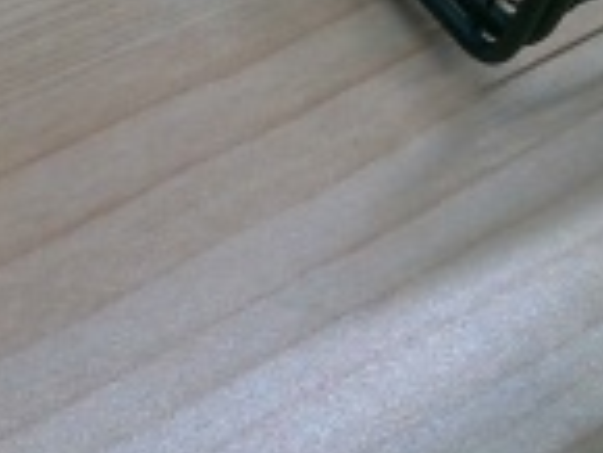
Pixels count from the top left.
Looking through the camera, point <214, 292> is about 11 cm away.
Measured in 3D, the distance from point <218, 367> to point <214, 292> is 1 cm.
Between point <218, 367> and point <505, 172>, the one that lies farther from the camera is point <505, 172>.
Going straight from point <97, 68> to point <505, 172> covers 6 cm.
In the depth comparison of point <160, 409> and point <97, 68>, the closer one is point <160, 409>.
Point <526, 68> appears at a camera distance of 13 cm.
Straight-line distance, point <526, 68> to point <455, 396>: 5 cm.
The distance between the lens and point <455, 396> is 11 cm.
